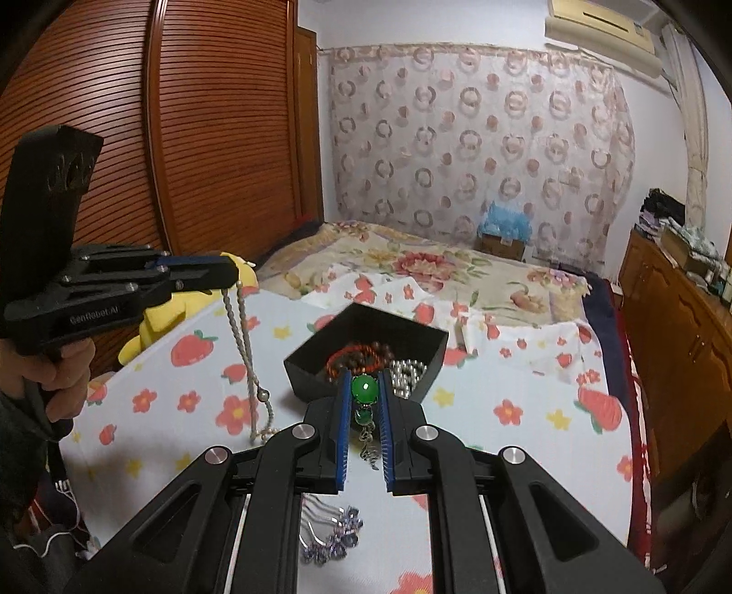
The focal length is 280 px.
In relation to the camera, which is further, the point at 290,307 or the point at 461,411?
the point at 290,307

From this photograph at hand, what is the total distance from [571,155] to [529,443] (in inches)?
77.24

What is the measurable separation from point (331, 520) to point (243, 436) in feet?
0.43

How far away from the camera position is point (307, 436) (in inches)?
2.98

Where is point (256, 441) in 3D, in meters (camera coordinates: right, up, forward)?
(-0.111, -0.137, 0.251)

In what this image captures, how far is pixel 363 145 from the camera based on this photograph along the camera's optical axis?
195.2cm

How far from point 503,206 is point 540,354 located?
4.773 ft

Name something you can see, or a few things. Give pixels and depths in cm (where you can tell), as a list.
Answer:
- pearl necklace (244, 347)
- black box (366, 351): 33.4 cm
- green pendant (364, 389): 11.3 cm

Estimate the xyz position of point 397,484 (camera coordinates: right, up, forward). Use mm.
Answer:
(9, -48, 65)

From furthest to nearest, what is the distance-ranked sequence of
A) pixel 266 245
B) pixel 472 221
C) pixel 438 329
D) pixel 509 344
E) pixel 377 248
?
pixel 472 221
pixel 377 248
pixel 266 245
pixel 509 344
pixel 438 329

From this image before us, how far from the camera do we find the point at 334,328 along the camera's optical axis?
0.33 m

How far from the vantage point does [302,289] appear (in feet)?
3.27

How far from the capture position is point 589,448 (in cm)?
20.5

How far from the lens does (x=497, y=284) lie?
1.06m

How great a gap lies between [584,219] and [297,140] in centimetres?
185.7

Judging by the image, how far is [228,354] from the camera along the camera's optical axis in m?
0.36

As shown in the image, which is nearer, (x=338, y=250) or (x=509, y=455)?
(x=509, y=455)

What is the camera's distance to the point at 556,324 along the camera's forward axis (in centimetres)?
75.1
